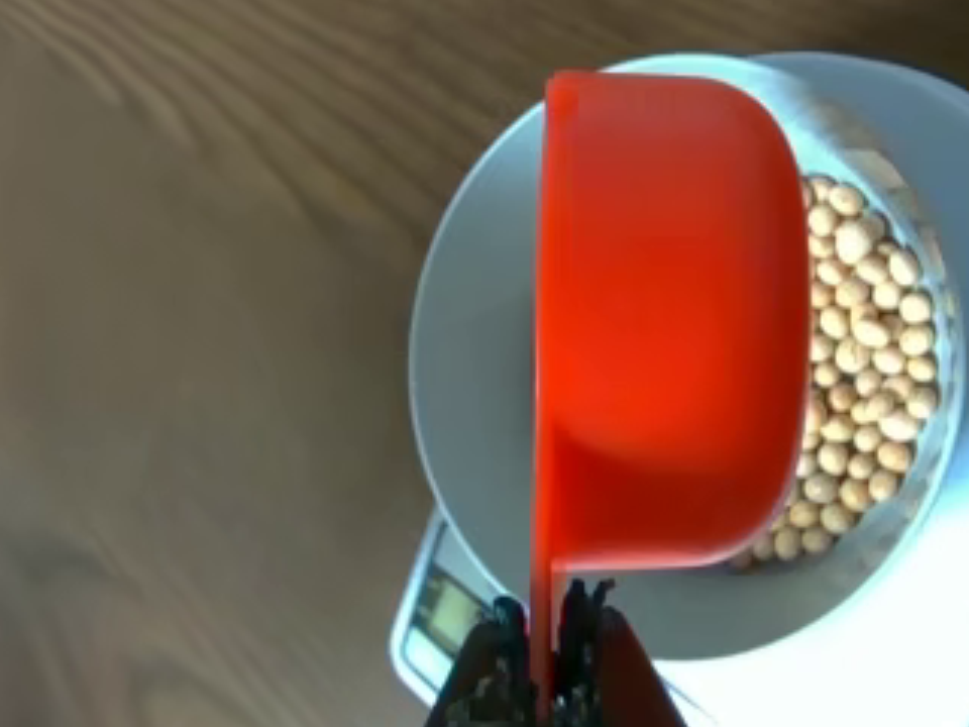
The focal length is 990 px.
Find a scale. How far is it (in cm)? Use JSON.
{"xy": [837, 713], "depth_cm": 22.8}
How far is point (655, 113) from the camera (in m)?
0.102
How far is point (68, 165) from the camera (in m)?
0.468
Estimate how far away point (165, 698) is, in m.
0.404
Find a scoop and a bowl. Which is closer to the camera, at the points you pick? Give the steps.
Scoop: pixel (673, 313), depth ≈ 9.2 cm
Bowl: pixel (707, 613), depth ≈ 20.1 cm
Depths: 9.2 < 20.1
Closer to the camera: scoop
